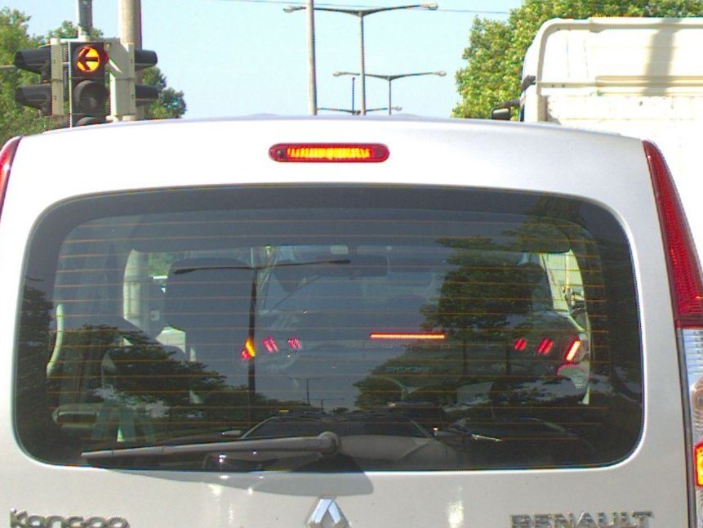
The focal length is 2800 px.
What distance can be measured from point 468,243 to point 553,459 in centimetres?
45

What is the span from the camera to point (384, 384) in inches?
209

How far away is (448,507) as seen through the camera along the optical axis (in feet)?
17.4

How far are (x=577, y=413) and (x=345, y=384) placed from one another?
86 centimetres

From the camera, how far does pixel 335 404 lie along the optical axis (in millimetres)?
6037

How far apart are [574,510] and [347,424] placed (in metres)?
0.46

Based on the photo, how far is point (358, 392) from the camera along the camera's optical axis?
228 inches

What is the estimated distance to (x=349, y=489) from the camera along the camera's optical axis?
530 centimetres

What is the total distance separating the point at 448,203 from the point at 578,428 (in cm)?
51

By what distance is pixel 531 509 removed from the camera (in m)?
5.32

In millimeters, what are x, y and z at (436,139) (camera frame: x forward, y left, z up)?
(5472, -166, 241)

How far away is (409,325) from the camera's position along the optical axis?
210 inches

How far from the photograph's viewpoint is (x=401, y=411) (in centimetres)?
578

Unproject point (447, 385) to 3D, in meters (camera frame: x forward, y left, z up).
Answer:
(5.31, -0.18, -0.23)

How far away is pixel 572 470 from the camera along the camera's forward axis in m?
5.33

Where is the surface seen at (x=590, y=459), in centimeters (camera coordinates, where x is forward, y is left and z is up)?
(539, -46, -38)
